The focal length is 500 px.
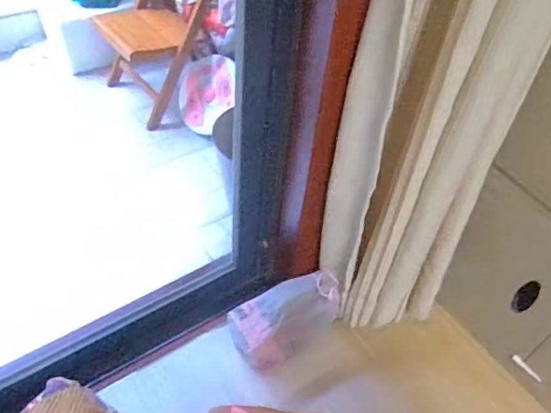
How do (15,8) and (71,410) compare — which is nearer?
(71,410)

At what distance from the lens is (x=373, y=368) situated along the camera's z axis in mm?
1180

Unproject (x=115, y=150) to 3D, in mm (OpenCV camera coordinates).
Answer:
(-741, -260, 2316)

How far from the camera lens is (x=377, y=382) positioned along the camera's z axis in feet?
3.849

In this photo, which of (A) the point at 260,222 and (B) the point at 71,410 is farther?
(A) the point at 260,222

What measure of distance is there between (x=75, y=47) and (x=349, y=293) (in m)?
1.586

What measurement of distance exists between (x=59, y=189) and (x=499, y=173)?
6.269ft

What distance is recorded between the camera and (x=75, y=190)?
90.39 inches

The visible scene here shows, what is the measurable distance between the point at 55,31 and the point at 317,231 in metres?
1.735

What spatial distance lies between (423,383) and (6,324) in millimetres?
1852

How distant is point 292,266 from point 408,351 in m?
0.346

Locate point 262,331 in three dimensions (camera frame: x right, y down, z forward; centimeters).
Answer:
(-2.7, 25.6, 102.3)

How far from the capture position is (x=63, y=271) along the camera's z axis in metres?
2.334

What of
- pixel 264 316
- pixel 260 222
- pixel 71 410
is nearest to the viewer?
pixel 71 410

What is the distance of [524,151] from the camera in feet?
3.136

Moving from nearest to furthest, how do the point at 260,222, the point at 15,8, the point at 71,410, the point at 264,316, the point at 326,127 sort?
1. the point at 71,410
2. the point at 326,127
3. the point at 264,316
4. the point at 260,222
5. the point at 15,8

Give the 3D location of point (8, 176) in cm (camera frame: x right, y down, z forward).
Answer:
(-115.3, -12.8, 215.8)

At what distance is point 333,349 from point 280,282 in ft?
0.661

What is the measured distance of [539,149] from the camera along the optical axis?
0.932m

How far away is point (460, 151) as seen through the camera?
792 mm

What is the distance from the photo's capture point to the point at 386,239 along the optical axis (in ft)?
3.046

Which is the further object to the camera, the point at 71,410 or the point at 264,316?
the point at 264,316

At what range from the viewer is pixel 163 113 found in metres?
1.834
